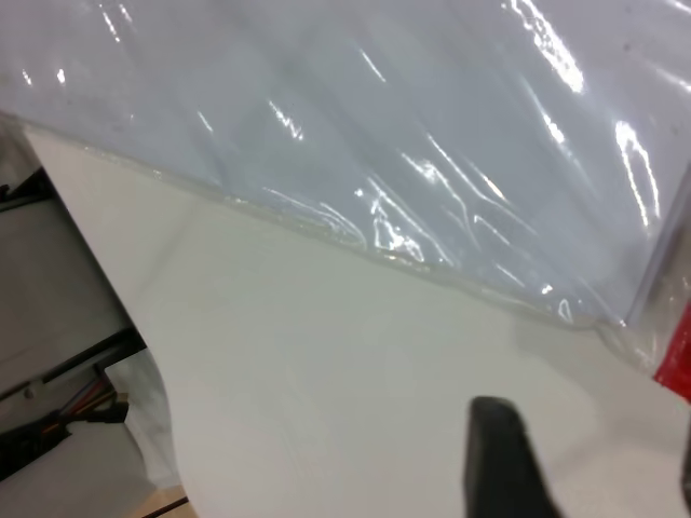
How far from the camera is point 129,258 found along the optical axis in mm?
233

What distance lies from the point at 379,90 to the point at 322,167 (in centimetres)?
2.8

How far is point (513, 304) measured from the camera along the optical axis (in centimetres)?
16.9

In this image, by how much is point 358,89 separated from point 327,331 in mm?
74

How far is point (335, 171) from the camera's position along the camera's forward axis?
0.180 meters

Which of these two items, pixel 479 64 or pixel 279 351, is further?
pixel 279 351

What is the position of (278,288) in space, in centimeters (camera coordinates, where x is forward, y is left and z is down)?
(20.5, 1.9, 0.8)

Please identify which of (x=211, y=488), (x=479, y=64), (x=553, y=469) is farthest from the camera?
(x=211, y=488)

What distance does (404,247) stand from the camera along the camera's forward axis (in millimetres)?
178

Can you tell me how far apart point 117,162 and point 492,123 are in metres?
0.127

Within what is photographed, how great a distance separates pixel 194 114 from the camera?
0.644ft

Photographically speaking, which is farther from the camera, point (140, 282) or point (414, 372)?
point (140, 282)

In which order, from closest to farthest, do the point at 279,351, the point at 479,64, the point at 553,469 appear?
the point at 479,64, the point at 553,469, the point at 279,351

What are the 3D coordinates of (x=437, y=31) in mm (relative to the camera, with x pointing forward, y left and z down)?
(153, -23, -54)

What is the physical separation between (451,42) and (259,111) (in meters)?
0.059

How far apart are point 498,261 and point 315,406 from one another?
8.3cm

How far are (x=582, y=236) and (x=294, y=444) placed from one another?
123 mm

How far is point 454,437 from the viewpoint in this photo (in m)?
0.193

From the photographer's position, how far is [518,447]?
0.341 ft

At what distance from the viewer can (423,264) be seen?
0.582 ft

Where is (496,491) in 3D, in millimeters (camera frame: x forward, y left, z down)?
(93, -22, 32)

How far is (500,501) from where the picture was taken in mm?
90

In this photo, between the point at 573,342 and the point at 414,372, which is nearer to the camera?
the point at 573,342
